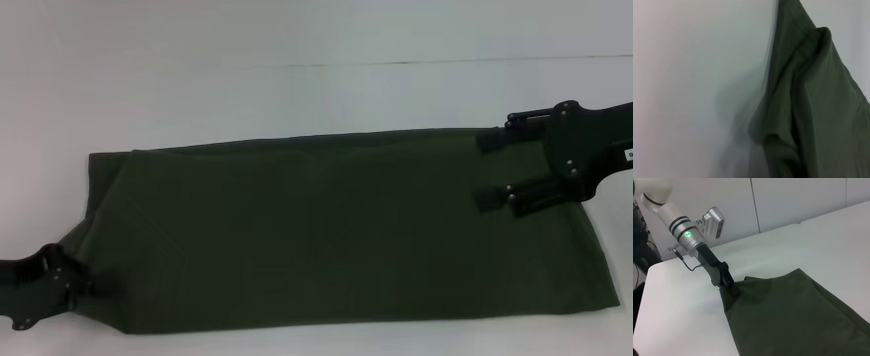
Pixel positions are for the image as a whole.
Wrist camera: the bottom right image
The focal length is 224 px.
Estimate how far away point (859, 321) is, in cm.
42.6
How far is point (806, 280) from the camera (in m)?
0.539
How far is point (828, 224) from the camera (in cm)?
84.7
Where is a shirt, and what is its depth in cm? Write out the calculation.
Position in the image: (792, 314)
Edges: (724, 312), (855, 312)
Apparent size = 855 - 724 = 131 px
Actual size ≈ 28.1 cm
Depth = focal length · actual size / apparent size = 224 · 28.1 / 131 = 48.0 cm
